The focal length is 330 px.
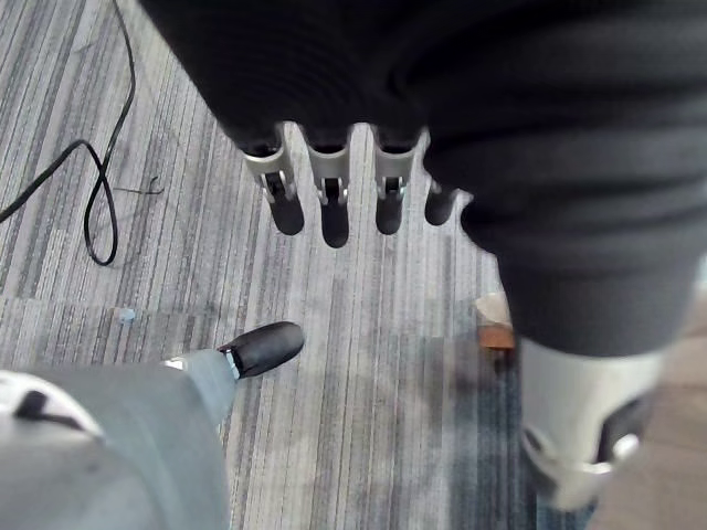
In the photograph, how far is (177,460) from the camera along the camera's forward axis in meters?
0.199

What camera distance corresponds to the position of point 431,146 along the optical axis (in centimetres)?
6.3

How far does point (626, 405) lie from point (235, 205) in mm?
590

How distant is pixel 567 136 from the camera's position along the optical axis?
48mm

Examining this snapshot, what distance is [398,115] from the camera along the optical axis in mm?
68

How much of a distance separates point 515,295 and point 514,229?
18 mm

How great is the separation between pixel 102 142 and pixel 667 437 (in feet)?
2.736

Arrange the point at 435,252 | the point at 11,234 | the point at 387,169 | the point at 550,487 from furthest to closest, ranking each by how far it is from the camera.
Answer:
the point at 435,252
the point at 11,234
the point at 387,169
the point at 550,487

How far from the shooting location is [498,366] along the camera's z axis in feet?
2.200

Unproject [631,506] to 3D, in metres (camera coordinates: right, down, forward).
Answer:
(0.287, 0.247, 0.356)

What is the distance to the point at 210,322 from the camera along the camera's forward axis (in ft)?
1.740

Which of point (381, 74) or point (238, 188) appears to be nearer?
point (381, 74)

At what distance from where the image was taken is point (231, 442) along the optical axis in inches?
20.16

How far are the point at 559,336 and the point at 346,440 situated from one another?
0.564 metres

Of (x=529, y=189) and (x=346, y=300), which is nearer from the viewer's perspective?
(x=529, y=189)

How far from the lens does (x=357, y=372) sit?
0.586 meters

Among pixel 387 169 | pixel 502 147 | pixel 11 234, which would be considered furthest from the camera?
pixel 11 234

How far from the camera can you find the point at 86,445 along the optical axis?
153 mm

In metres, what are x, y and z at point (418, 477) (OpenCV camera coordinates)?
(0.096, 0.353, 0.587)

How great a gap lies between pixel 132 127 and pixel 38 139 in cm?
12.8

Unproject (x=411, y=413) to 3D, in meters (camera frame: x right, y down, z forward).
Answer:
(0.086, 0.248, 0.602)

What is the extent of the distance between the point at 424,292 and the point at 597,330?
1.935ft
